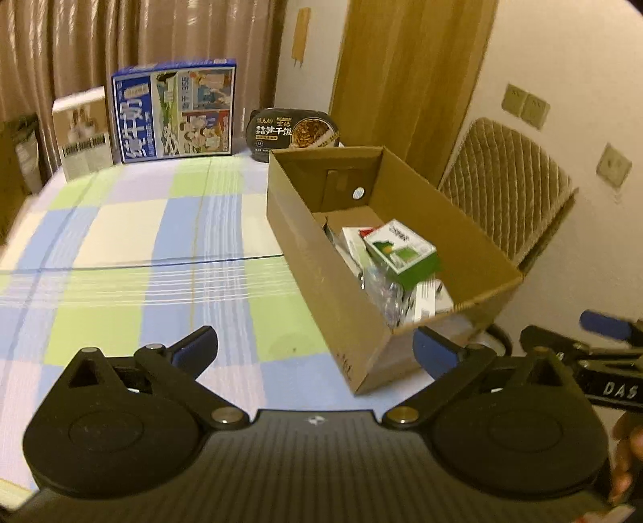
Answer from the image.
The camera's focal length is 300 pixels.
camera to the upright blue milk carton case at (174,110) distance pls

53.5cm

camera to the small white box at (82,131) distance pls

45.6cm

camera to the black meal tray at (293,134) distance pls

62.2cm

camera to pixel (177,307) distance pls

35.0cm

camera to pixel (404,375) distance pls

31.7cm

camera to pixel (354,171) distance pls

50.2cm

What's the spatial distance between the small white box at (82,131) and the upright blue milk carton case at (174,110)?

22.1cm

am i right that pixel (456,53) is further from camera than pixel (199,229)
Reply YES or NO.

YES

